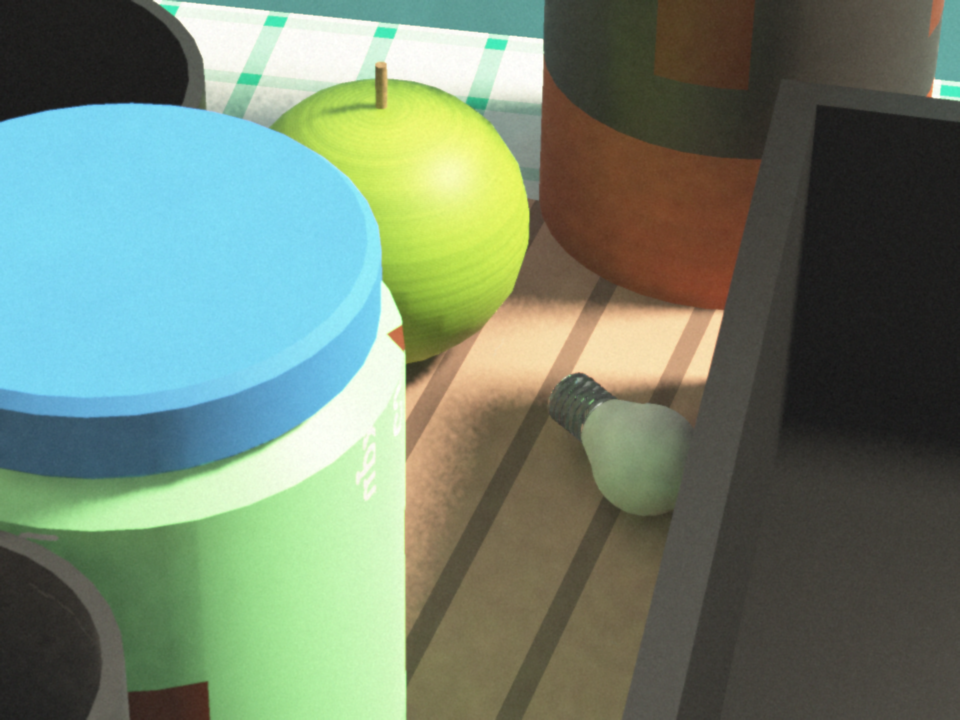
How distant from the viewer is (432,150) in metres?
0.609

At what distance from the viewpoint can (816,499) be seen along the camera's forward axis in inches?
23.67

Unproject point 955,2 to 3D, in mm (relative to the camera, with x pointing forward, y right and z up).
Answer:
(1080, 173, 130)

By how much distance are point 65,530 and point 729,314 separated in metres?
0.148

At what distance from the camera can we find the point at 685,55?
62.2 cm

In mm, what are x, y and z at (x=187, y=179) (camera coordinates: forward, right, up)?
(466, -46, 28)

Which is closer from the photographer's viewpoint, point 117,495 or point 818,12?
point 117,495

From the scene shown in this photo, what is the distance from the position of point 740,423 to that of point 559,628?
0.086 meters

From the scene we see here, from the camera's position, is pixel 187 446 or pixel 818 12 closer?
pixel 187 446

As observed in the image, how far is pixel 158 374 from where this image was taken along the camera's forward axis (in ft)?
1.396

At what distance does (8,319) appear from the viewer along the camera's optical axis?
436 mm

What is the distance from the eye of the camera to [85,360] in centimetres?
42.8

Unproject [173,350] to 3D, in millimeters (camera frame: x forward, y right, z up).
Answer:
(430, -44, 1)

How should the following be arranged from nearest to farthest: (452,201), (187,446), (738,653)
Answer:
1. (187,446)
2. (738,653)
3. (452,201)

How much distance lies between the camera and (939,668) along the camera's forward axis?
56.2 centimetres

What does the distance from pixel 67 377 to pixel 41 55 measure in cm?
18.5

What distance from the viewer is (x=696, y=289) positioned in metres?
0.656

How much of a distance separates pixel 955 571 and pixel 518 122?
0.617 feet

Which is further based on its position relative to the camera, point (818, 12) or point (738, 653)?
point (818, 12)

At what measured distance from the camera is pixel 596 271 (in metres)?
0.668

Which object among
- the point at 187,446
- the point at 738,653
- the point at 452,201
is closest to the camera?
the point at 187,446

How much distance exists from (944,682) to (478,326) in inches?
5.14

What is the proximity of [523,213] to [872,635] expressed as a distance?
4.75 inches
